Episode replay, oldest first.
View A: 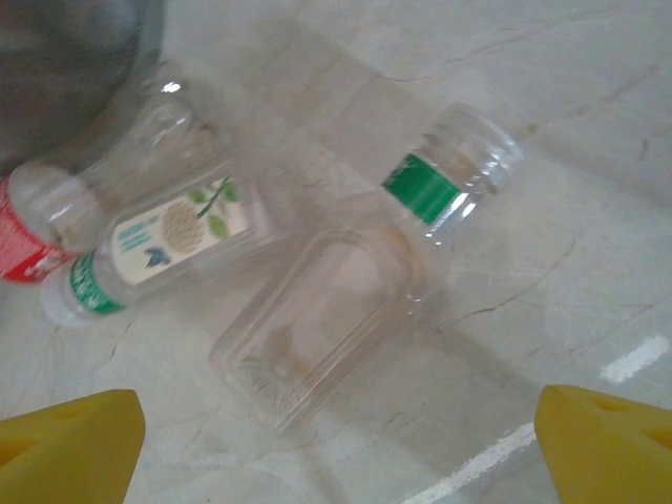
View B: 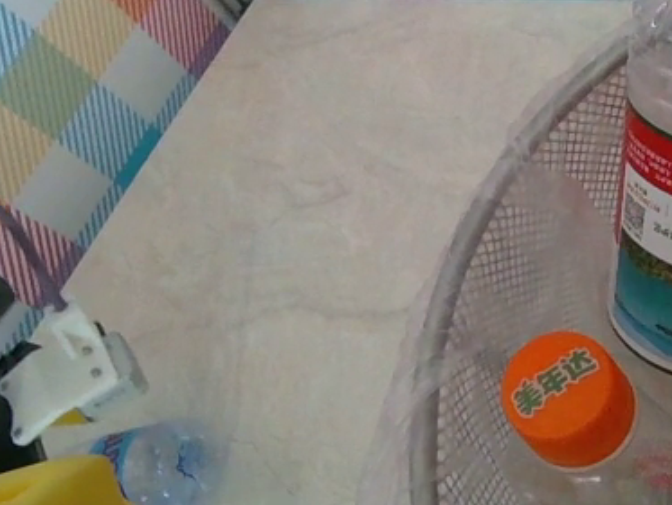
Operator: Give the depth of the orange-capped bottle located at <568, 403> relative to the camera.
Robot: about 16.8 cm
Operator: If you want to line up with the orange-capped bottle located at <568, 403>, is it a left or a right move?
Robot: right
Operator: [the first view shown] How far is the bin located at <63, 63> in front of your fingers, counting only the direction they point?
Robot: about 17.2 cm
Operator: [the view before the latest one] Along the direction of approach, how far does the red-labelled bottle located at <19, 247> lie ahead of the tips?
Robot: about 14.2 cm
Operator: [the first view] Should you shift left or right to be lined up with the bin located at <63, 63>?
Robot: left
